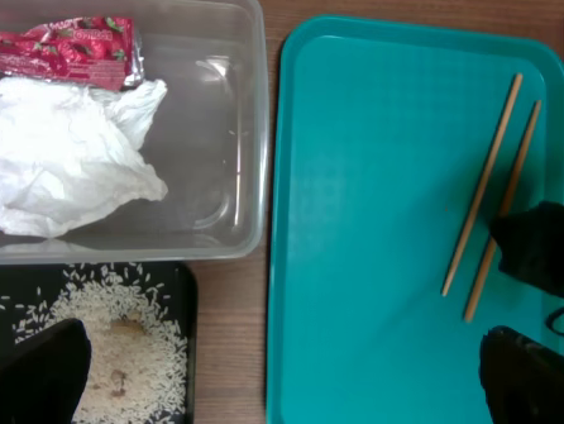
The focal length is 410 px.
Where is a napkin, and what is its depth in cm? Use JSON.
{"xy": [47, 158], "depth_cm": 32.5}
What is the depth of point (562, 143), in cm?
42.4
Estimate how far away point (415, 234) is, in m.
0.406
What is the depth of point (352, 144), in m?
0.398
